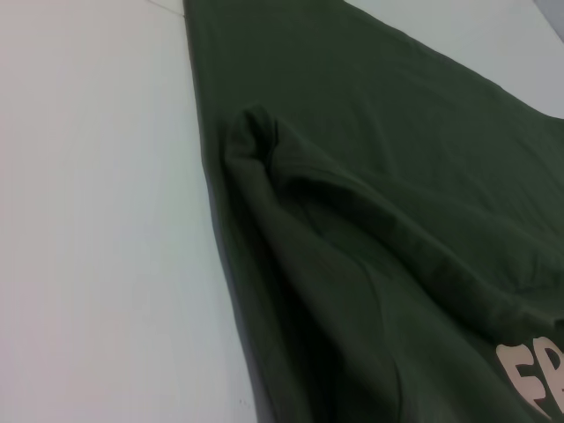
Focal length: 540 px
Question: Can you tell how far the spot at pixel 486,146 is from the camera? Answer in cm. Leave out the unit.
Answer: 47.8

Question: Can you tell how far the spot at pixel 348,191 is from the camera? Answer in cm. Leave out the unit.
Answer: 29.5

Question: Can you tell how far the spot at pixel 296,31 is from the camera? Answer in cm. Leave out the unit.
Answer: 39.5

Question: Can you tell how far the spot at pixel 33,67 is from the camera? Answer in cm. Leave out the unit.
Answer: 23.1

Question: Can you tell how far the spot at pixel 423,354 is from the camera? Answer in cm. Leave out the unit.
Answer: 26.3

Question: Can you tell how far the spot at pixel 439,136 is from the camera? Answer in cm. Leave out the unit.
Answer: 43.6

